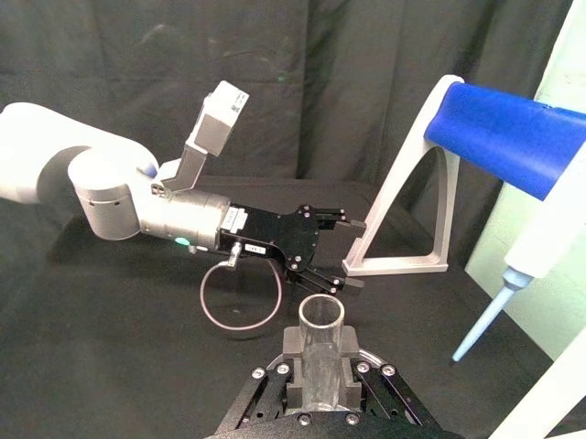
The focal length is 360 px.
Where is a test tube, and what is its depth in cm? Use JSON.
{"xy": [320, 310], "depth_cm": 14.4}
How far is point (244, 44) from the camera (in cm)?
68.1
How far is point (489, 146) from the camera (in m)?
0.34
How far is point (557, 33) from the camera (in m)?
0.69
